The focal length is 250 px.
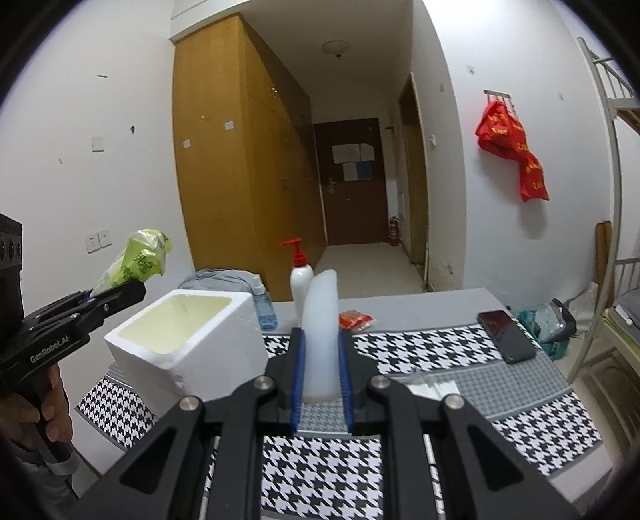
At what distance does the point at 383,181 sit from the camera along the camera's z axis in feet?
11.759

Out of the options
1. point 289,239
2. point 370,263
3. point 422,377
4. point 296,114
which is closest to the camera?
point 422,377

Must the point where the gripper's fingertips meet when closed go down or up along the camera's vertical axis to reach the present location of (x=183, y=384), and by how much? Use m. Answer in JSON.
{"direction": "down", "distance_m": 0.077}

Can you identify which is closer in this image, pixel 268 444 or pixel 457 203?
pixel 268 444

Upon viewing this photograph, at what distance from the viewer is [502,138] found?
2.826ft

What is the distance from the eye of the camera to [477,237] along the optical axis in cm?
119.4

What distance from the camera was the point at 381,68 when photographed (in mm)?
2245

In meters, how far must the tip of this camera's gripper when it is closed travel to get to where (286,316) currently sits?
0.470

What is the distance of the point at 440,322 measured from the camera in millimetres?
471

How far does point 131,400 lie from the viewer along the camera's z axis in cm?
31.6

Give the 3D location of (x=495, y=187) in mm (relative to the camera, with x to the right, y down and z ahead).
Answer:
(986, -482, 1068)

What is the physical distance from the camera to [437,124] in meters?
1.346

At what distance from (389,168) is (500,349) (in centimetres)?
368.6

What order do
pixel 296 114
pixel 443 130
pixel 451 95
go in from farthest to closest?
pixel 296 114, pixel 443 130, pixel 451 95

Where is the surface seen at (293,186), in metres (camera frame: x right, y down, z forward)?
(-0.274, -0.862, 2.359)

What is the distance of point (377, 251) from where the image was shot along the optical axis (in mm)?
3492

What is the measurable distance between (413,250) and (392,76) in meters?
2.273

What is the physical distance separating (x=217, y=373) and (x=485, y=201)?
4.757ft

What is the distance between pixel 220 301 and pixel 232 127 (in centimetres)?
141.4

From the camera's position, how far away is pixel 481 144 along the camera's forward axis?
0.968m

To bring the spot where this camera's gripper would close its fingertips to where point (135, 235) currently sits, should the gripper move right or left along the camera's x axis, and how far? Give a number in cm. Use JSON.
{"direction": "left", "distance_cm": 14.6}

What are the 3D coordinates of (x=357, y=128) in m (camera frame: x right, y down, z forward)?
(0.581, -2.254, 3.337)

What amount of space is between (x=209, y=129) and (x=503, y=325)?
1.785 m

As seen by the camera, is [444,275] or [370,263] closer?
[444,275]

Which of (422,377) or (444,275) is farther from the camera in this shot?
(444,275)

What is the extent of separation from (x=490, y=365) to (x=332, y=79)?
370.9 centimetres

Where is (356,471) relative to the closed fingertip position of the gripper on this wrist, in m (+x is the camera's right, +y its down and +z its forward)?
(0.040, 0.195, 0.085)
